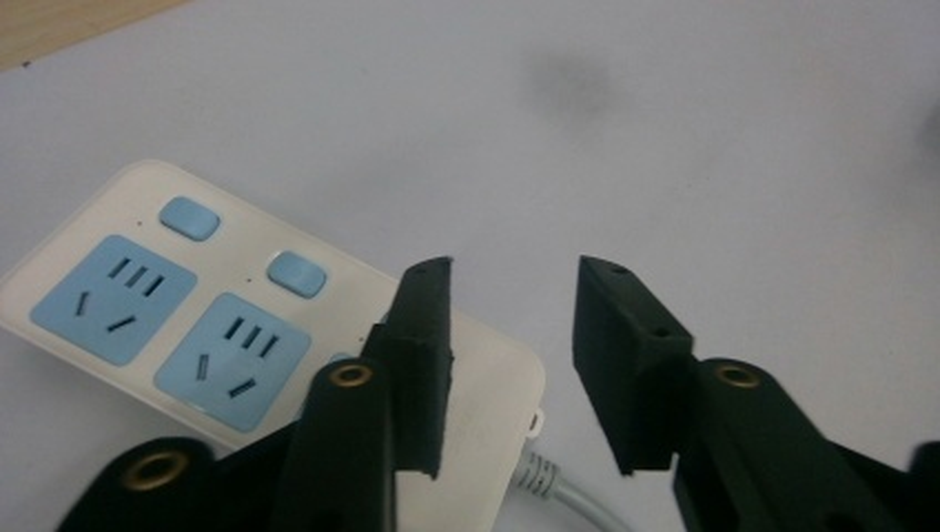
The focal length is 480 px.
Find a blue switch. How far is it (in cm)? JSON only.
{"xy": [187, 216], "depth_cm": 16.3}
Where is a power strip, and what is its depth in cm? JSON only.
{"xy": [178, 293], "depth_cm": 15.2}
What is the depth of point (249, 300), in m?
0.156
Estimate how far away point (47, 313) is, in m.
0.142
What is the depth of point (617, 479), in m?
0.182
